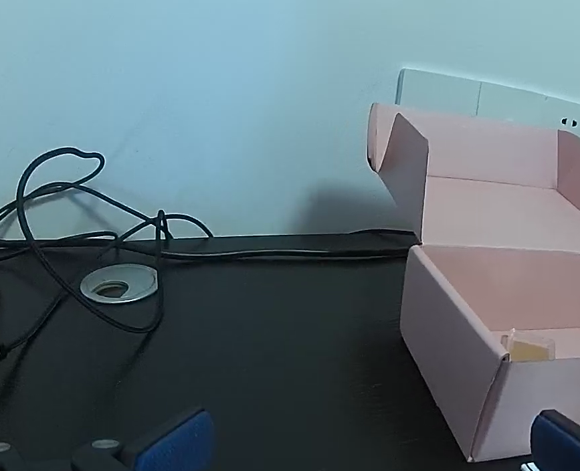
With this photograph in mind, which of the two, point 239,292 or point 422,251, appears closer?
point 422,251

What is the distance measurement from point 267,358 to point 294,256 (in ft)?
0.47

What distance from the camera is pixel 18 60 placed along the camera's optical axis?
367mm

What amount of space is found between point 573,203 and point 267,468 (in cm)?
31.8

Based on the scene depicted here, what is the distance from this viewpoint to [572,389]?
180 mm

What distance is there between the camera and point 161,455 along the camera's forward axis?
4.13 inches

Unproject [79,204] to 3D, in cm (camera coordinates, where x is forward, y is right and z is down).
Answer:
(41.8, -18.8, -3.1)

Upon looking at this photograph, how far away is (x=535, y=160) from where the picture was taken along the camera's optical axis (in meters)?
0.39

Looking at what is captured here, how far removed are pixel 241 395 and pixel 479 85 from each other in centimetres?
38.3

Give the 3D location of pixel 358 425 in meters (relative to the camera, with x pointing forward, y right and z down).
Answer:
(0.220, 0.030, 0.088)

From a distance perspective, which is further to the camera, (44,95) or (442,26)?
(442,26)

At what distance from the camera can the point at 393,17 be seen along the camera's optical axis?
427 millimetres

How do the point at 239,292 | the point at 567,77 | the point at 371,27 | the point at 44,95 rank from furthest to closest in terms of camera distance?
the point at 567,77
the point at 371,27
the point at 44,95
the point at 239,292

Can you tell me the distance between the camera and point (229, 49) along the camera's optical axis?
0.41m

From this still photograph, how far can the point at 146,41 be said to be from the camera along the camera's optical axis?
15.36 inches

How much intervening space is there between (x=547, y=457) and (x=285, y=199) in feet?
1.22

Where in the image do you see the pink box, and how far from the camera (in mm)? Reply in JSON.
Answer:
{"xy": [565, 341], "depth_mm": 292}

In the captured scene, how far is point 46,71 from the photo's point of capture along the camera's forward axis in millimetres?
377
